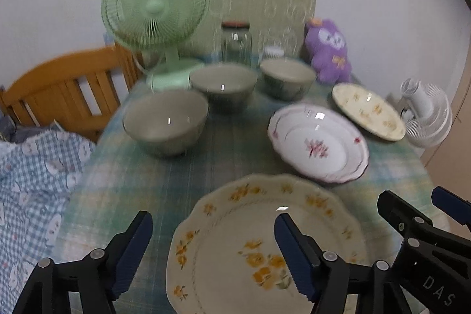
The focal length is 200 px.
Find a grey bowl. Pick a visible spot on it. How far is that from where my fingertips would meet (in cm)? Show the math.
Where the fingertips would meet: at (211, 212), depth ≈ 13.1 cm
Grey bowl: at (227, 83), depth ≈ 38.8 cm
Ahead = object depth − fingertip depth = 38.8 − 13.1 = 25.7 cm
Right of the fingertips ≈ 3.1 cm
Down from the fingertips ≈ -19.1 cm
Straight-line distance = √(ahead² + right² + down²) = √(25.7² + 3.1² + (-19.1)²) = 32.2 cm
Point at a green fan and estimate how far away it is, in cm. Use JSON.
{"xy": [154, 3], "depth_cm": 26.7}
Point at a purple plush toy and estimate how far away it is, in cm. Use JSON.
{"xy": [325, 42], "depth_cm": 42.1}
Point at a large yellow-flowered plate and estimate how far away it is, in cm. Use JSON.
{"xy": [232, 292], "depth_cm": 17.0}
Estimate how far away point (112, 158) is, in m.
0.318
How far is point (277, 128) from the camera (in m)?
0.305
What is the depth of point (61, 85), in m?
0.601
